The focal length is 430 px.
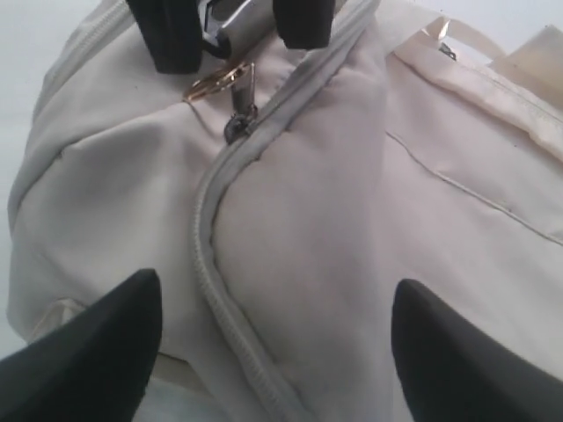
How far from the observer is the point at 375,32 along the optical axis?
228 millimetres

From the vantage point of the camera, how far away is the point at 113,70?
0.542ft

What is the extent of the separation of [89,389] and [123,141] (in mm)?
95

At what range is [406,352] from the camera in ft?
0.356

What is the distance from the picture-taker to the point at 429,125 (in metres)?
0.297

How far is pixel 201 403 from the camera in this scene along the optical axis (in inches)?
6.25

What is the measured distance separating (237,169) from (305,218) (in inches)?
1.25

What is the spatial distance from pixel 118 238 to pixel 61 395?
0.292 ft

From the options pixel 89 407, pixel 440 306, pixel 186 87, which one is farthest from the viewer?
pixel 186 87

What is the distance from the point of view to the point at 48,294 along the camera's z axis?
15.9cm

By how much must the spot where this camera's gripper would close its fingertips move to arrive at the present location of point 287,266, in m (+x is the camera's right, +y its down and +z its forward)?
(0.003, -0.006, 0.031)

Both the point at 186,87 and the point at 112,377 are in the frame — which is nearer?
the point at 112,377

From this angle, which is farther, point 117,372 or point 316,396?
point 316,396

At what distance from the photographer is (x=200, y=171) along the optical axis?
161mm

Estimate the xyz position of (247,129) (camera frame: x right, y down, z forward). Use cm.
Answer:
(-1.3, -2.5, 17.1)

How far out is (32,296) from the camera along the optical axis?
165 millimetres

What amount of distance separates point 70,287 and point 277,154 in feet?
0.290

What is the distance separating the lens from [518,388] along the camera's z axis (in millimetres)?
71

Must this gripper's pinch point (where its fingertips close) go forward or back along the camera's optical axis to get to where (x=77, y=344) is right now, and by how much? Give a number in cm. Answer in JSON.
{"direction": "back", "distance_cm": 4.2}

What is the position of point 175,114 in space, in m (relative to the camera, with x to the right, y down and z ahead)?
(-0.041, -0.030, 0.169)

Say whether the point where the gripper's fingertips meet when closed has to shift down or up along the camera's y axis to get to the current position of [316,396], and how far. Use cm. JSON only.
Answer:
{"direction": "down", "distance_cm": 3.6}

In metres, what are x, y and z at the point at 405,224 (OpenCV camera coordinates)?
(0.080, 0.021, 0.278)

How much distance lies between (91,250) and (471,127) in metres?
0.257

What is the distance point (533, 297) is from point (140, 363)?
0.257 m

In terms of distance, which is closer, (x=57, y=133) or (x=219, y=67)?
(x=57, y=133)

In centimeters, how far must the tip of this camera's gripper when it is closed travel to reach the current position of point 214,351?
3.7

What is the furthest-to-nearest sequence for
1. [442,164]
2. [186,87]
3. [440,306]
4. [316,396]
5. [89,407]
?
1. [442,164]
2. [186,87]
3. [316,396]
4. [440,306]
5. [89,407]
